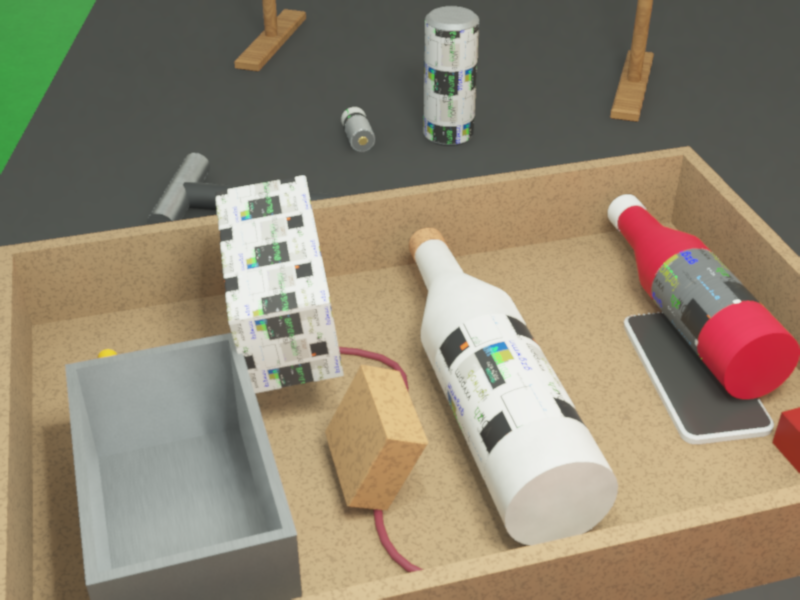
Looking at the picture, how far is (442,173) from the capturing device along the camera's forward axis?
3.497 ft

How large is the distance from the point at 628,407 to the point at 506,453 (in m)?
0.163

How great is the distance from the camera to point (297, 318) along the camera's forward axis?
696mm

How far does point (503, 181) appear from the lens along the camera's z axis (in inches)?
35.86

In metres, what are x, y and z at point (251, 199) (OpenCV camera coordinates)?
(-0.108, -0.073, 0.767)

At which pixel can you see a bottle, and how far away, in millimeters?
(510, 404), 689 millimeters

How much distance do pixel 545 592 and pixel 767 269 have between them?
1.214 ft

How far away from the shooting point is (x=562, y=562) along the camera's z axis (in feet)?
1.955

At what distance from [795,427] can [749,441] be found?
1.65 inches

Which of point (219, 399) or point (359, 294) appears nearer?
point (219, 399)

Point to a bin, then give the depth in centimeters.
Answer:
(178, 478), 73.2 centimeters

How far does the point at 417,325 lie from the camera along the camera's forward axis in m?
0.869

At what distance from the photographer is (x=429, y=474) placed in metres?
0.739

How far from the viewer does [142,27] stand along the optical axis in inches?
53.16

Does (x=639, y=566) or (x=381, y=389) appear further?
(x=381, y=389)

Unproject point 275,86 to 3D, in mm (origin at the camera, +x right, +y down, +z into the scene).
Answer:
(-143, -246, 1219)

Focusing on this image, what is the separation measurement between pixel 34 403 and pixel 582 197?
492 millimetres

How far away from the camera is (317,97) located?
3.928 feet

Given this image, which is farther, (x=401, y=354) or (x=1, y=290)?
(x=401, y=354)
